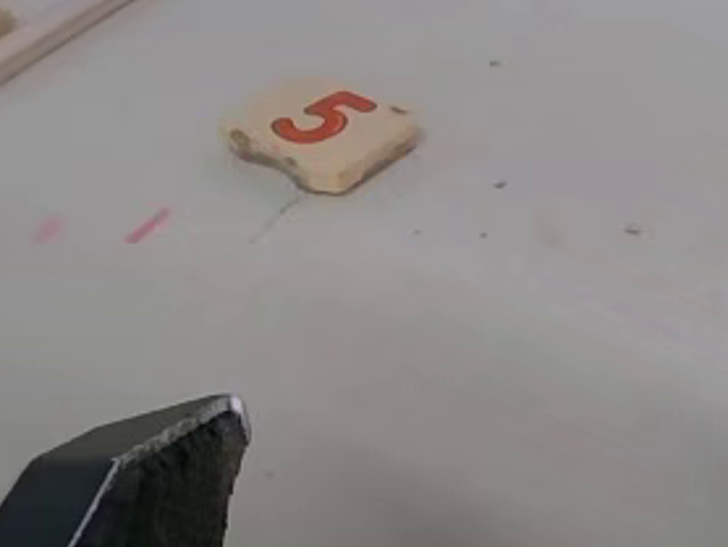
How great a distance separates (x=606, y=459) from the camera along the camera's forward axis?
0.468 feet

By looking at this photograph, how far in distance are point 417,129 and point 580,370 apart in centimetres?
7.5

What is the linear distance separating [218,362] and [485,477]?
5.0 centimetres

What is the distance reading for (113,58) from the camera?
25.5 cm

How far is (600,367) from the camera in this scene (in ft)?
0.52

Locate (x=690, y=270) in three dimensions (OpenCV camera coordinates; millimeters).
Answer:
(57, 0, 174)

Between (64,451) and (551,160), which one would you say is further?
(551,160)

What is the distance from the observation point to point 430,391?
0.16m

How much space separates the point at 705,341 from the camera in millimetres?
160

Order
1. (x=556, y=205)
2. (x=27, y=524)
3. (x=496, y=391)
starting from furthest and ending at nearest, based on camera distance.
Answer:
(x=556, y=205), (x=496, y=391), (x=27, y=524)

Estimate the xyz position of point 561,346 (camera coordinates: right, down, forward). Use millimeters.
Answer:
(32, 12, 163)

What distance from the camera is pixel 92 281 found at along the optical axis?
7.43 inches

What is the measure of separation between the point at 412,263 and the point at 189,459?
99 millimetres

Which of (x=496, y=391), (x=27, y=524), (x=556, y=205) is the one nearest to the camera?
(x=27, y=524)

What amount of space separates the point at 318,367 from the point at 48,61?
131 millimetres

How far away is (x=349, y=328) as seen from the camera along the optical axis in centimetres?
17.2

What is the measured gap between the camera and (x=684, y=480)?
0.451 ft

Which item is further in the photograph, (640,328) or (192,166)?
(192,166)

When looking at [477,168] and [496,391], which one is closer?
[496,391]

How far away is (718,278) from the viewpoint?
172mm

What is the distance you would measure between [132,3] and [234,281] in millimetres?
121

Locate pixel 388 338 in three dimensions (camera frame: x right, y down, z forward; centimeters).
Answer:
(0.4, 1.1, 16.9)
